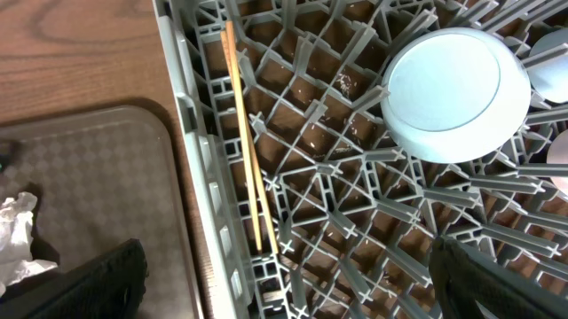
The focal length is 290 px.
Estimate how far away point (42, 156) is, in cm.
31.9
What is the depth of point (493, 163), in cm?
31.0
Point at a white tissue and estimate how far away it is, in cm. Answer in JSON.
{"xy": [19, 268], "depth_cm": 30.2}
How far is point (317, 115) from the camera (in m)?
0.261
